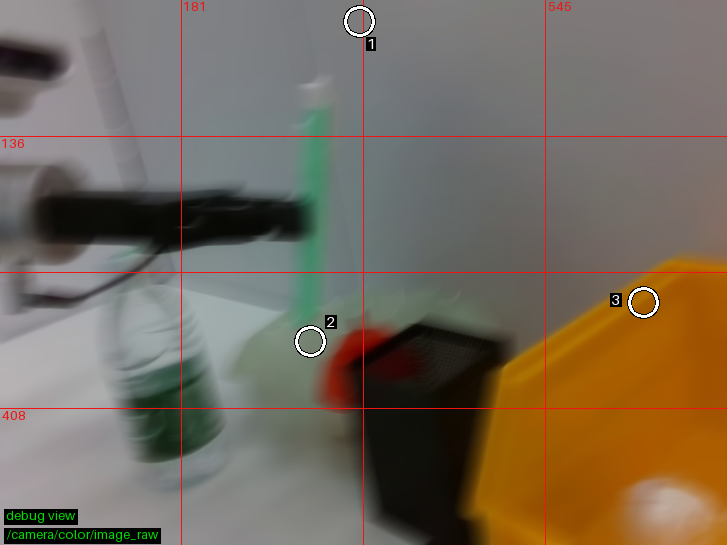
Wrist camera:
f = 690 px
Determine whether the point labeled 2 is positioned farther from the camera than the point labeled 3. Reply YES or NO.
YES
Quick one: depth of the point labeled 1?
roughly 60.7 cm
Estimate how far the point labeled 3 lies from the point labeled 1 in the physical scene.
roughly 35.2 cm
